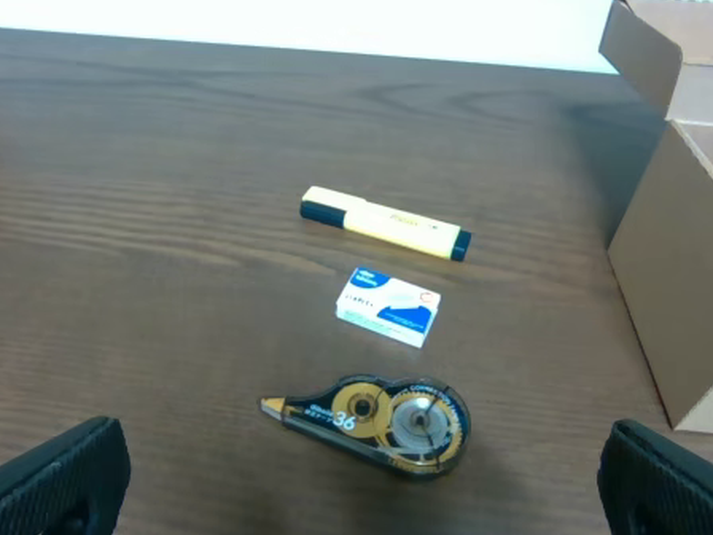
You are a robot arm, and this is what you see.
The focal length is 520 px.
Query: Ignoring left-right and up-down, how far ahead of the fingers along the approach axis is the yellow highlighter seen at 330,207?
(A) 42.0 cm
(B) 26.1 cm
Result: (B)
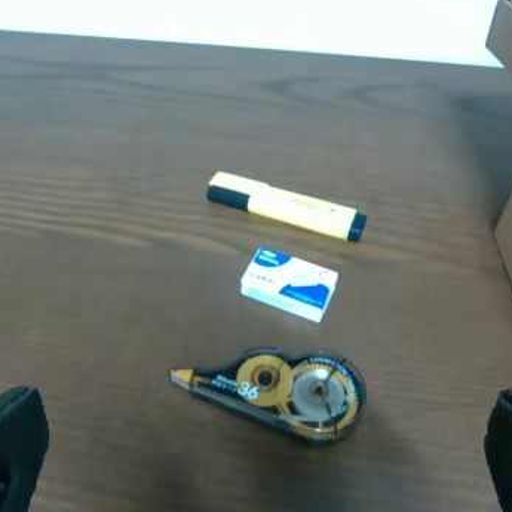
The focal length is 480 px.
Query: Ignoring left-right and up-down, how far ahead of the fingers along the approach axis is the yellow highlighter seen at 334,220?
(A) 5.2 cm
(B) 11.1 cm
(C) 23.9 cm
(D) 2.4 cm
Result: (C)
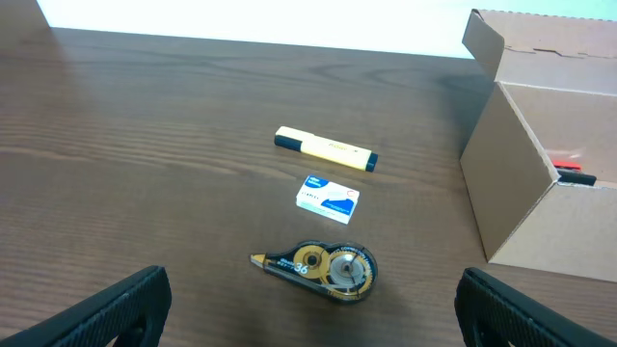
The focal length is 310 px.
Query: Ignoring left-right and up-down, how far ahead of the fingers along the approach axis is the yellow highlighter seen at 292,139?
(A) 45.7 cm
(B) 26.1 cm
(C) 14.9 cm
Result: (B)
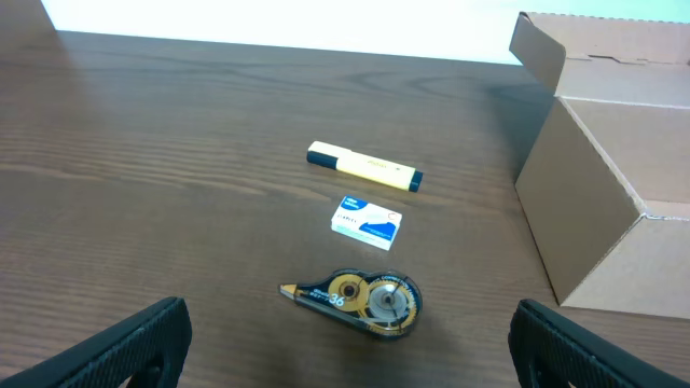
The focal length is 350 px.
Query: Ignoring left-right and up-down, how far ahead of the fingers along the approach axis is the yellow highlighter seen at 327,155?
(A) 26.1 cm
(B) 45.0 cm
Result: (A)
